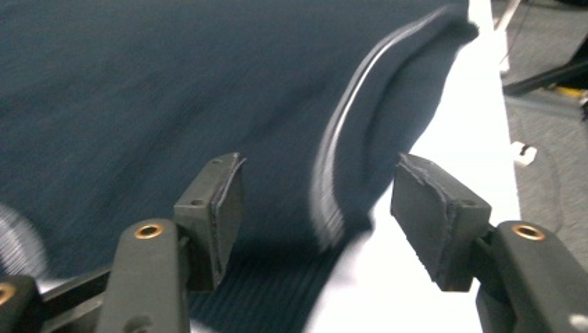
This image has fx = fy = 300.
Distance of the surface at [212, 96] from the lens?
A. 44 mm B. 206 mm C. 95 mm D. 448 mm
B
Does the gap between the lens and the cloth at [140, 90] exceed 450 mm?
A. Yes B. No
B
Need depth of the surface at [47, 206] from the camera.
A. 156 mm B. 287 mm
A
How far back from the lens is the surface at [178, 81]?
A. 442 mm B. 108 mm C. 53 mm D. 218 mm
D
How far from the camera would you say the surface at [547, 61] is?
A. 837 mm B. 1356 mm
B
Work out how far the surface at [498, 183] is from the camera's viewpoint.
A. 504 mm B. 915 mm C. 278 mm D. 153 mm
D
